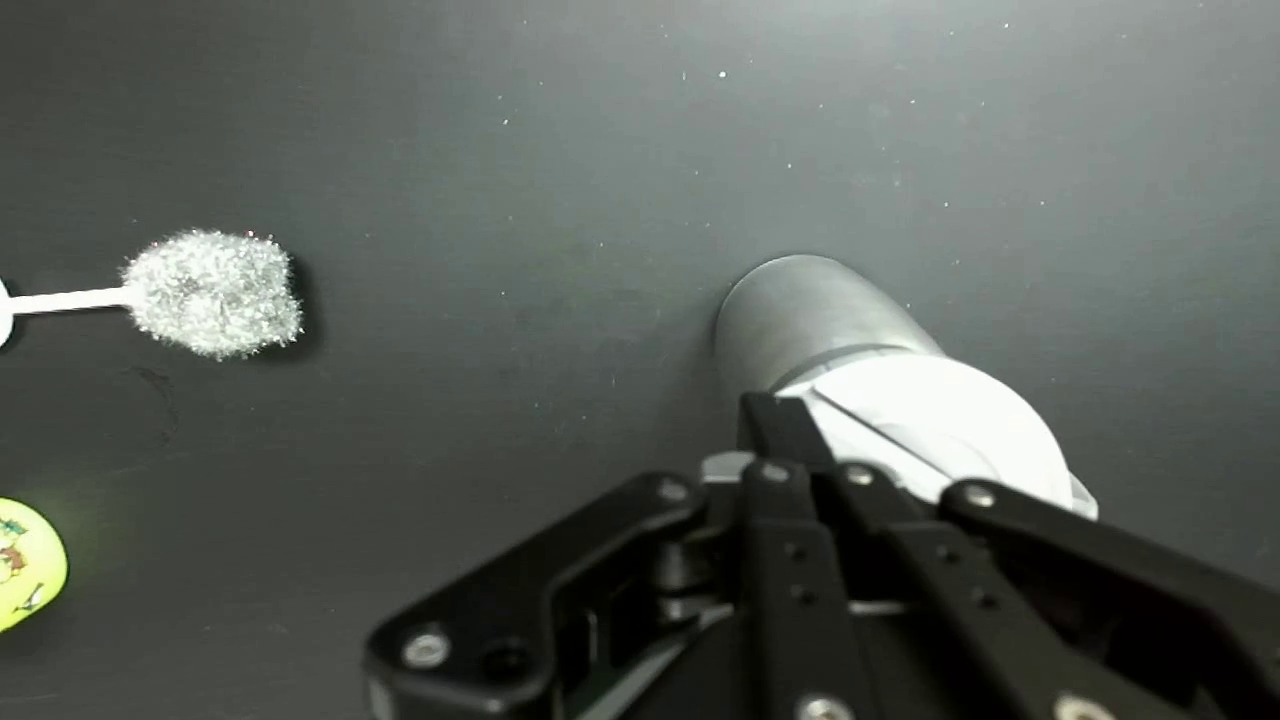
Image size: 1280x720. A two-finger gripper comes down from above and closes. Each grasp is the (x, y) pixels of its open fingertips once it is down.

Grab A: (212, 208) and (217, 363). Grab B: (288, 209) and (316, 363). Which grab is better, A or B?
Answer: A

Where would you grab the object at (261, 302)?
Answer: [[206, 214], [224, 360]]

